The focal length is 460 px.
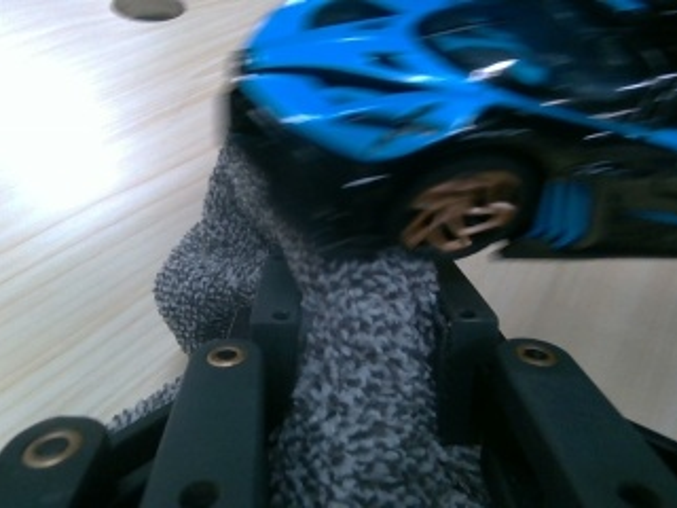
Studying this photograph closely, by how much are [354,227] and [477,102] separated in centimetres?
2.6

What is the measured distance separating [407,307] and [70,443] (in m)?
0.05

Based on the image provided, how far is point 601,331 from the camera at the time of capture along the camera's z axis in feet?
0.65

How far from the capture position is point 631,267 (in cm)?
22.7

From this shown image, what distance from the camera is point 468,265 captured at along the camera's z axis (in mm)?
209

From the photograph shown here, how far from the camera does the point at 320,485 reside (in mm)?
53

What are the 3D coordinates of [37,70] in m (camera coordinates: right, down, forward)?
(-0.168, -0.102, 0.245)

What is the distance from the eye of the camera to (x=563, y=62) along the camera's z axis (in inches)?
3.04

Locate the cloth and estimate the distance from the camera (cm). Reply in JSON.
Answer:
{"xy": [339, 371], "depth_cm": 6.3}

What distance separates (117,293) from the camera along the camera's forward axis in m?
0.17

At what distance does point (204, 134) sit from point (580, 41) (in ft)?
0.63

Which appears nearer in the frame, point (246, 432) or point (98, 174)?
point (246, 432)

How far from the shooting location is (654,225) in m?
0.08

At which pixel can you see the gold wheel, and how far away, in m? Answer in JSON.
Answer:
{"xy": [460, 212], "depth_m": 0.072}

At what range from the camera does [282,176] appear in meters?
0.07

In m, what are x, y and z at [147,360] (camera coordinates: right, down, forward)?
(-0.066, 0.037, 0.154)

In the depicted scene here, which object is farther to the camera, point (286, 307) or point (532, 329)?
point (532, 329)

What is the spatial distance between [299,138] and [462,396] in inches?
1.78

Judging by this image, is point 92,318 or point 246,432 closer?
point 246,432
